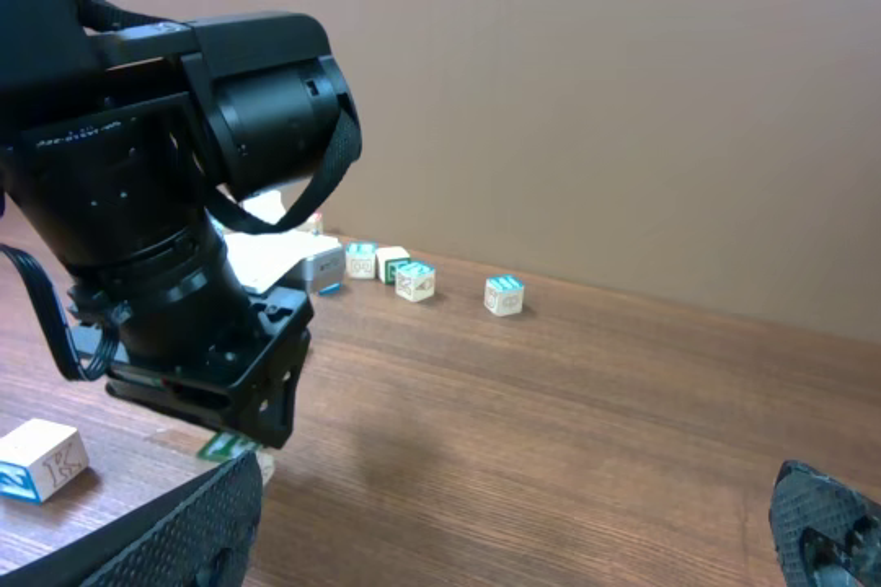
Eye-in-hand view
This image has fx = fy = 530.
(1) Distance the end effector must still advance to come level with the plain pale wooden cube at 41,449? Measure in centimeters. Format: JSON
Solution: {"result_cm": 15.2}
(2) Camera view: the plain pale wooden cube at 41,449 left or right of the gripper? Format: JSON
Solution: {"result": "left"}
